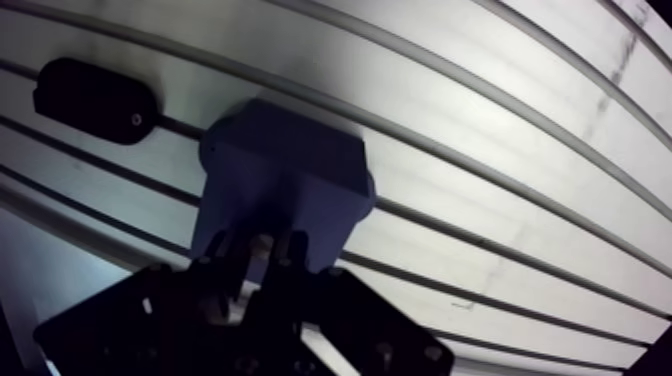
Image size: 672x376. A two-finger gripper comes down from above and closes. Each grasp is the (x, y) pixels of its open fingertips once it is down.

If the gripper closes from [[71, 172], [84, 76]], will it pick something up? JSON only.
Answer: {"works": false, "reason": "finger_hits_object"}

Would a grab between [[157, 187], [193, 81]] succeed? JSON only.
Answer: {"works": false, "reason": "misses"}

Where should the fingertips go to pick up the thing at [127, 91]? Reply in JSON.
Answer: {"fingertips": [[80, 145], [93, 40]]}

